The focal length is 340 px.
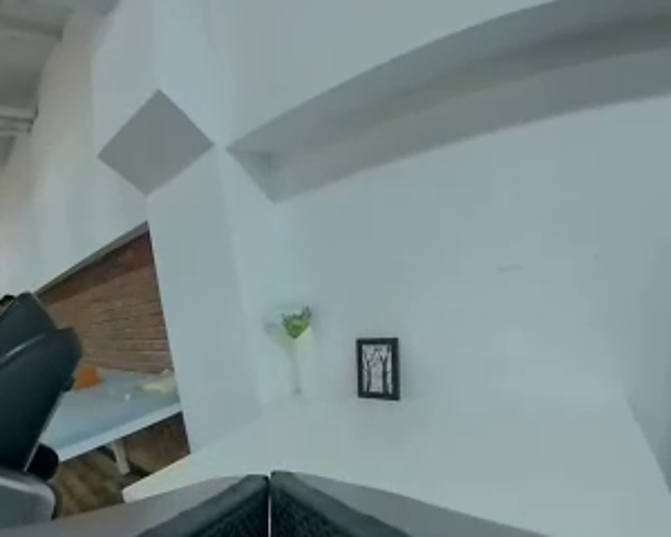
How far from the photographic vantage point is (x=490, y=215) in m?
0.70

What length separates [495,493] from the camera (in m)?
0.39

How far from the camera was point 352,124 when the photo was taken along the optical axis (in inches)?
33.17

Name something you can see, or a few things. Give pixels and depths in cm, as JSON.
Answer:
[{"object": "table", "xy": [455, 459], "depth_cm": 49.6}]

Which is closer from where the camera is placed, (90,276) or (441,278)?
(441,278)

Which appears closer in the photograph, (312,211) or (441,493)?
(441,493)

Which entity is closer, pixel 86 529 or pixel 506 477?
pixel 86 529

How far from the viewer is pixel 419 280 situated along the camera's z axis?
2.577ft

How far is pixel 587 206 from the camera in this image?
60.8 cm

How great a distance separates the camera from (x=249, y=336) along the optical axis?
31.99 inches

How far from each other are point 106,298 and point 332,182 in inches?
59.31

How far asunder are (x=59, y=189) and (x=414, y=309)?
83.67 inches

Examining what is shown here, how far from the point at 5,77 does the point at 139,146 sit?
2425 mm

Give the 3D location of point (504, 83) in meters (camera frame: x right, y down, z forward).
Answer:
(0.364, -0.391, 0.663)

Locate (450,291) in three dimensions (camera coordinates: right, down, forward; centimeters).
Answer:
(25.8, 4.9, 75.2)

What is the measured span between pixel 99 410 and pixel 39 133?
223.2 cm

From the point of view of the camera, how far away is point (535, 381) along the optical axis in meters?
0.66

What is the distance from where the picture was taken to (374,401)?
2.597 ft
